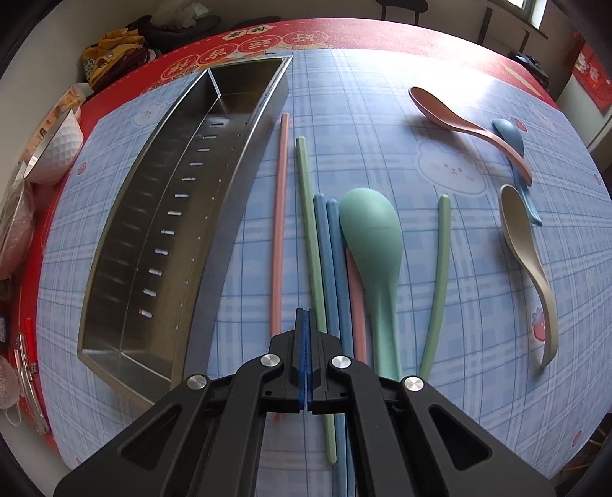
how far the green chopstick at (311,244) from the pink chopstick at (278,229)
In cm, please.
2.3 cm

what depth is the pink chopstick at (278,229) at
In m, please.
0.146 m

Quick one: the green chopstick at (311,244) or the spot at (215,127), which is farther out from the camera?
the spot at (215,127)

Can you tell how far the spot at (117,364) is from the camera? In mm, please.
128 mm

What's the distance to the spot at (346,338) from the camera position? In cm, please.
12.4 cm

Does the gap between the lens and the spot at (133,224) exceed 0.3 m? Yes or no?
no

